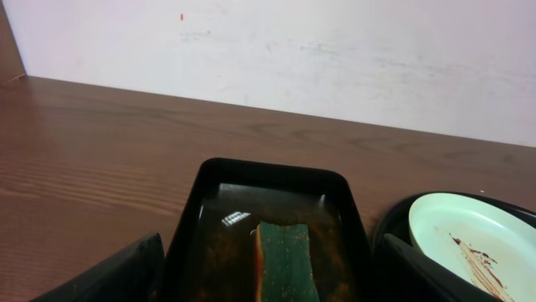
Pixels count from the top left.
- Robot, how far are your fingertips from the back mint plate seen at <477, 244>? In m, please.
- 0.352 metres in a straight line.
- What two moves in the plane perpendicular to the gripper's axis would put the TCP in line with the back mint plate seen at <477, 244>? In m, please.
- You'd move 0.252 metres right and 0.173 metres down.
